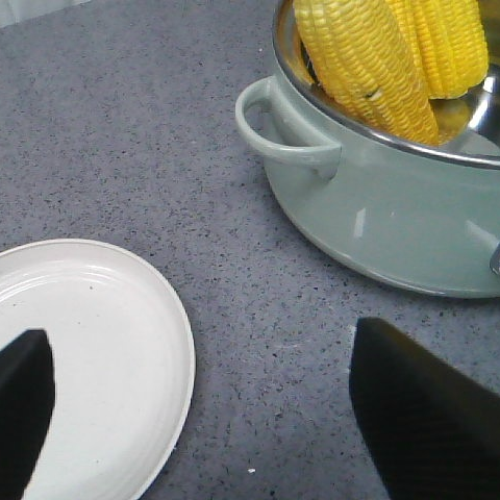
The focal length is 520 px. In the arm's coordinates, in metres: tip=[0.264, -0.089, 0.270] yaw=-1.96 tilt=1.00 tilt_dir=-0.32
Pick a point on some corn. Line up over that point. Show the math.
Corn: pixel (357, 49)
Spot straight below the gripper: (231, 499)
Error right in the picture ≈ 0.075 m
Error up in the picture ≈ 0.177 m
Picture right, in the arm's axes = (cos(yaw), sin(yaw)) = (cos(-1.96), sin(-1.96)) = (-0.379, -0.925)
Picture up, in the arm's axes = (-sin(yaw), cos(yaw)) = (0.925, -0.379)
Move = error right · picture right + error up · picture up = 0.075 · (-0.379, -0.925) + 0.177 · (0.925, -0.379) = (0.135, -0.136) m
New position = tip + move = (0.264, -0.089) + (0.135, -0.136) = (0.399, -0.225) m
Distance to move = √(0.135² + (-0.136)²) = 0.192 m
Lined up before moving (within 0.02 m)? 0.192 ≥ 0.02, so no
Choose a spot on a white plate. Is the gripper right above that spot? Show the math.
White plate: pixel (113, 317)
Spot straight below the gripper: (231, 499)
Error right in the picture ≈ -0.077 m
Error up in the picture ≈ 0.112 m
Picture right, in the arm's axes = (cos(yaw), sin(yaw)) = (cos(-1.96), sin(-1.96)) = (-0.379, -0.925)
Picture up, in the arm's axes = (-sin(yaw), cos(yaw)) = (0.925, -0.379)
Move = error right · picture right + error up · picture up = -0.077 · (-0.379, -0.925) + 0.112 · (0.925, -0.379) = (0.133, 0.029) m
New position = tip + move = (0.264, -0.089) + (0.133, 0.029) = (0.397, -0.060) m
Distance to move = √(0.133² + 0.029²) = 0.136 m
Lined up (within 0.02 m)? 0.136 ≥ 0.02, so no
